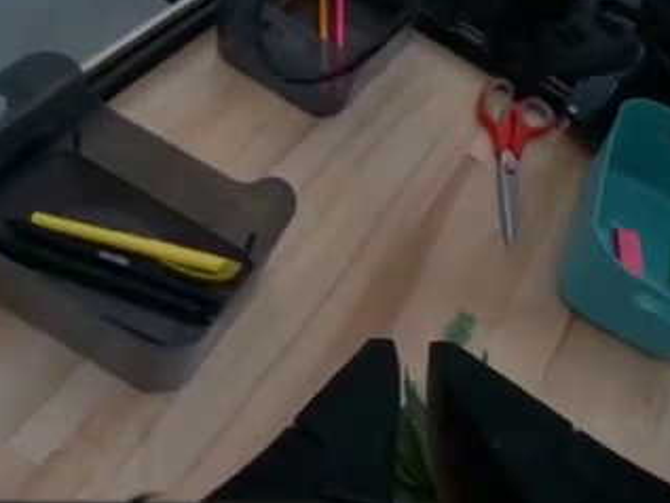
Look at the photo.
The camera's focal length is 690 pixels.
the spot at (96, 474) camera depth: 0.380m
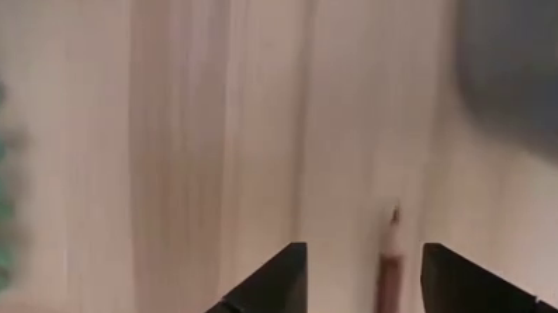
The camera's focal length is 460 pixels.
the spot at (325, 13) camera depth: 0.134m
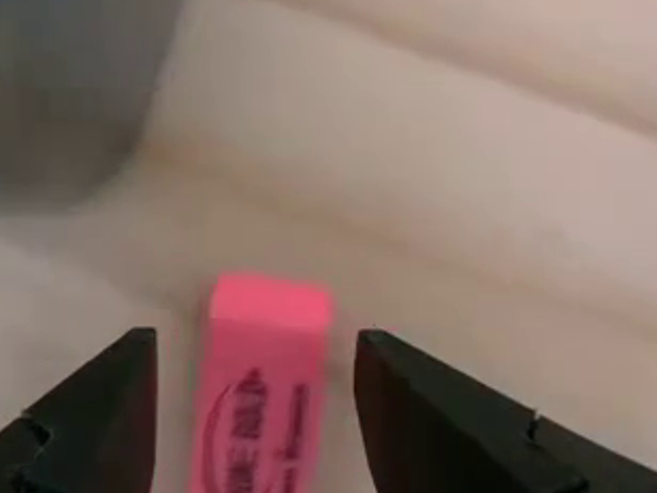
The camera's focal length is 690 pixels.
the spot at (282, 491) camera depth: 0.109m
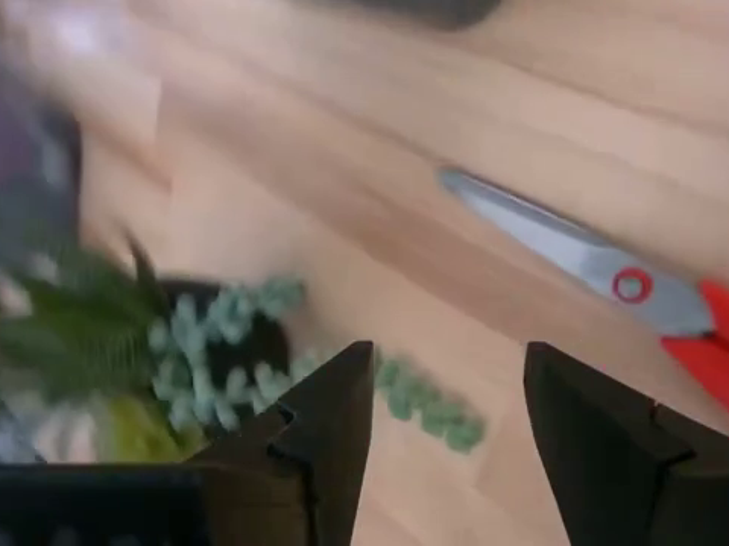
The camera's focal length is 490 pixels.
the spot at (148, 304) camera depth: 0.210m
